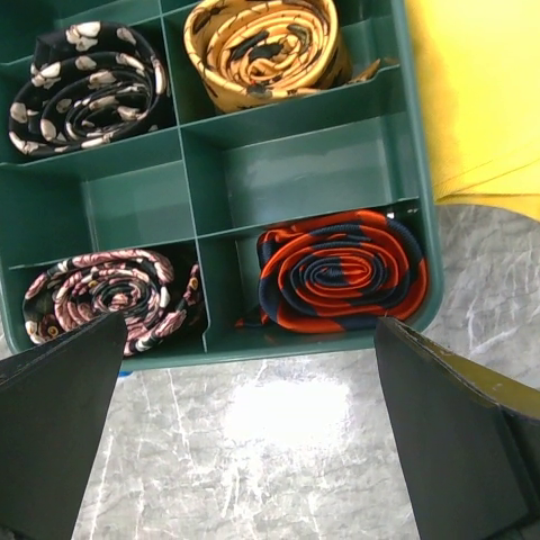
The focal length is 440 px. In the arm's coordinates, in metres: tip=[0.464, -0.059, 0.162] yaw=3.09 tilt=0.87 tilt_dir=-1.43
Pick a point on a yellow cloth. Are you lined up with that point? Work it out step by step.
Yellow cloth: pixel (523, 78)
Going straight down, the gripper lands at: (293, 301)
Offset right in the picture: about 0.112 m
Offset up in the picture: about 0.113 m
Picture right, in the arm's axes = (cos(yaw), sin(yaw)) = (cos(3.09), sin(3.09)) = (-0.999, 0.052)
Picture up, in the arm's axes = (-sin(yaw), cos(yaw)) = (-0.052, -0.999)
Move = offset right * picture right + offset up * picture up = 0.112 * (-0.999, 0.052) + 0.113 * (-0.052, -0.999) = (-0.118, -0.107) m
New position = tip + move = (0.464, -0.059) + (-0.118, -0.107) = (0.346, -0.166) m
Distance to move = sqrt((-0.118)^2 + (-0.107)^2) = 0.159 m
Lined up (within 0.02 m)? 0.159 >= 0.02, so no
